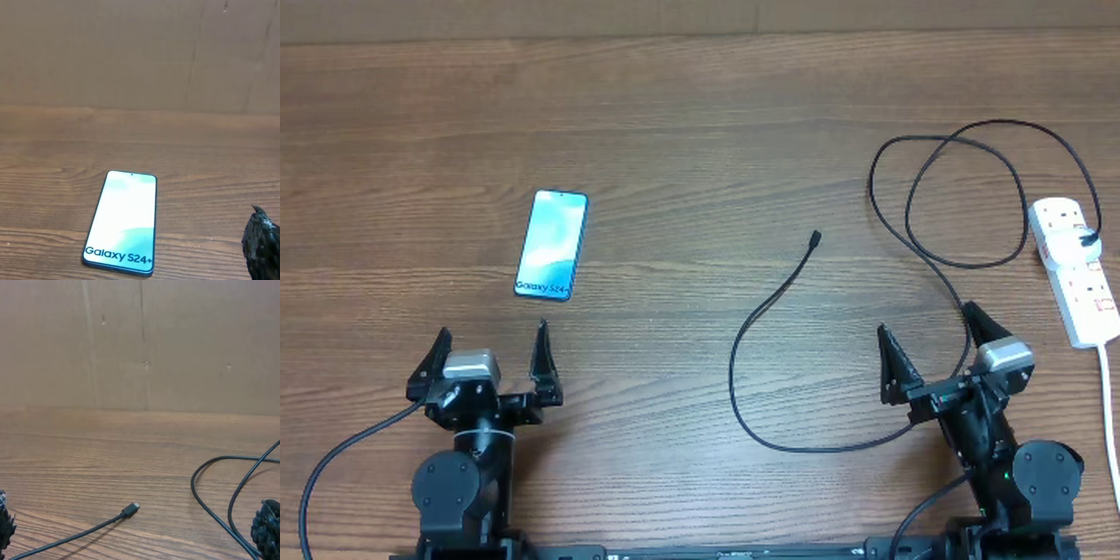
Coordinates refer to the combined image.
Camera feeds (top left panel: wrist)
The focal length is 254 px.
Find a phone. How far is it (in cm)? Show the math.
Pixel: (122, 222)
Endpoints: (93, 215), (155, 227)
Apparent size = √((155 - 93)² + (227 - 215)²) = 63 px
Real size ≈ 7.5 cm
Depth = focal length · real size / apparent size = 254 · 7.5 / 63 = 30.2 cm
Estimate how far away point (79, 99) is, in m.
0.61
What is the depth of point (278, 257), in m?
0.07
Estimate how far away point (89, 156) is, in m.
0.43
